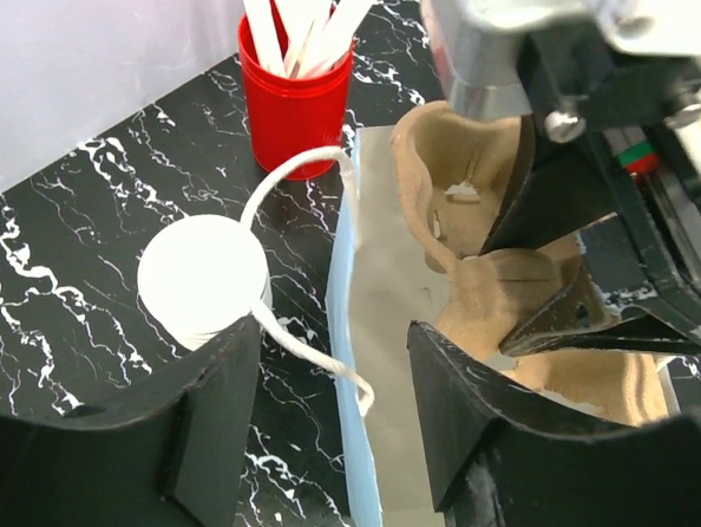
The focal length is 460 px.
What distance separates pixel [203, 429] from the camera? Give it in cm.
Around 8.4 centimetres.

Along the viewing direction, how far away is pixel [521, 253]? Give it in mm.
About 211 millimetres.

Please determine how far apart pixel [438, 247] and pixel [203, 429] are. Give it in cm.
14.3 centimetres

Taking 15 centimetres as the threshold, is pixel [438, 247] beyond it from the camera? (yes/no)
Yes

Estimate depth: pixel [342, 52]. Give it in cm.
It's 42.2 centimetres away.

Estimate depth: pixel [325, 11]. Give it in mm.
It's 425 millimetres away.

